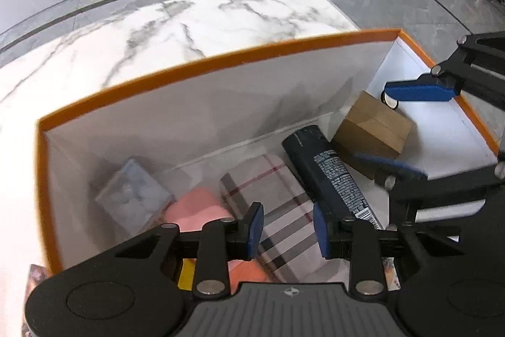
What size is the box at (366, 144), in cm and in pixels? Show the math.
Real span ≈ 6.7 cm
Edges: (352, 167), (390, 108)
Apparent span = sqrt((390 - 352)^2 + (167 - 108)^2) = 70 px
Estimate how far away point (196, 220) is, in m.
0.167
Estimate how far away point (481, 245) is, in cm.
8.1
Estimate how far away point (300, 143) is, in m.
0.232
